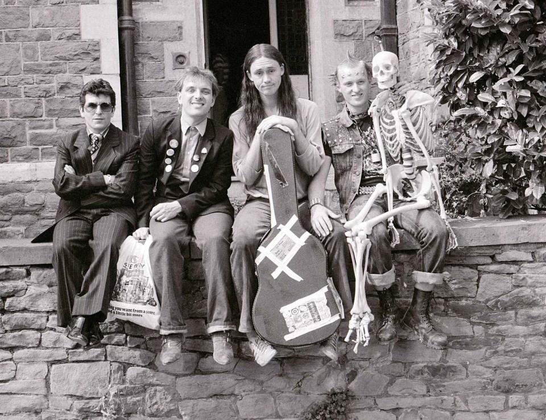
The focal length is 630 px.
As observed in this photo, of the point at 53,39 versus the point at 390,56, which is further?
the point at 53,39

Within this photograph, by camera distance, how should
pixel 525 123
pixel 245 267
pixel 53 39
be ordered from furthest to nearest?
pixel 53 39 > pixel 525 123 > pixel 245 267

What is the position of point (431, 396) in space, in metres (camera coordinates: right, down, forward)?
(0.92, 1.09, 3.68)

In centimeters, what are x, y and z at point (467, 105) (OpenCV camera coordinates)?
(128, -69, 415)

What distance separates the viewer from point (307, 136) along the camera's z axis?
3.64 meters

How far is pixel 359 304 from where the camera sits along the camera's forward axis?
325 centimetres

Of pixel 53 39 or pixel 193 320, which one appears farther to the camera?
pixel 53 39

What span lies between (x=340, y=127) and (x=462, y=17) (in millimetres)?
1080

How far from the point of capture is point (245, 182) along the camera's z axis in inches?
140

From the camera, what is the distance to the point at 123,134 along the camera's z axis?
3.68 metres

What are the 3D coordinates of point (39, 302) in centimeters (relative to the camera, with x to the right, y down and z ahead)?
(-134, 53, 365)

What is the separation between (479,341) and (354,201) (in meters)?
1.12

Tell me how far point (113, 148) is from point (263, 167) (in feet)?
2.86

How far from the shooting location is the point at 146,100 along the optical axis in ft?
18.9

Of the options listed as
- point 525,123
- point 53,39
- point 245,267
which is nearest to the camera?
point 245,267

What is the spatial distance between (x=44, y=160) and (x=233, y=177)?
1.67m

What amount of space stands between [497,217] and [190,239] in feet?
6.48

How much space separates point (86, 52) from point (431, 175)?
3.46 m

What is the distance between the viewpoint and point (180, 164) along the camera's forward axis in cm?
365

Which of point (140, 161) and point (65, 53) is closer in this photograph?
point (140, 161)

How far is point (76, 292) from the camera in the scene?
3.43 metres

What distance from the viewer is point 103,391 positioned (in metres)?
3.62

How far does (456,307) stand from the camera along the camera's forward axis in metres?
3.76
